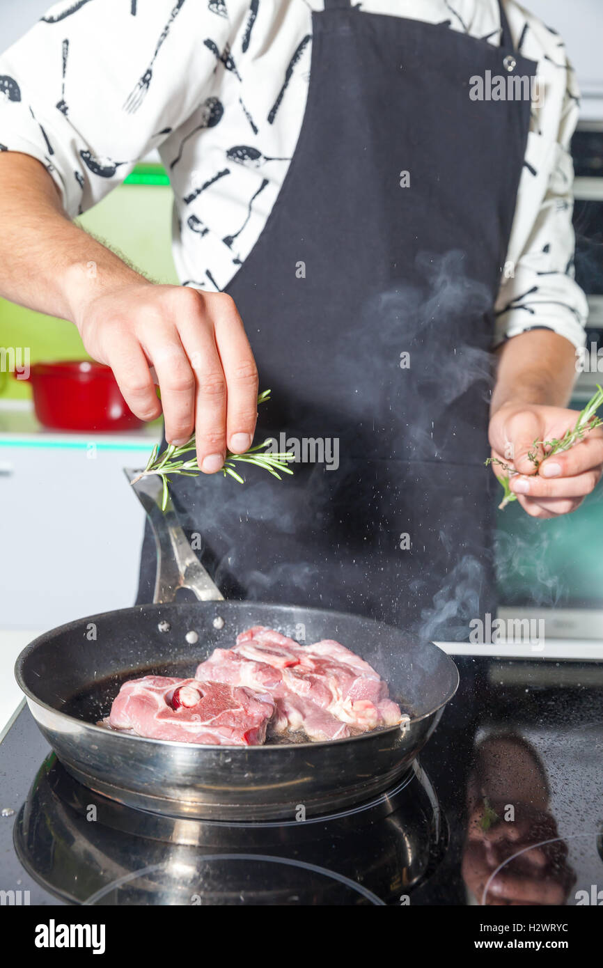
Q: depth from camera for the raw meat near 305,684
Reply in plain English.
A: Maybe 77.5 centimeters.
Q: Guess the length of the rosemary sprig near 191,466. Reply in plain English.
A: Roughly 11.2 centimeters at its longest.
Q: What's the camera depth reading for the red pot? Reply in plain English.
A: The camera is 140.8 centimeters from the red pot.
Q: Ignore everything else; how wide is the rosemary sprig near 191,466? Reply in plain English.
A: Best guess: 3.5 centimeters.
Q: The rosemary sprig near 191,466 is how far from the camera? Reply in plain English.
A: Maybe 82.5 centimeters.
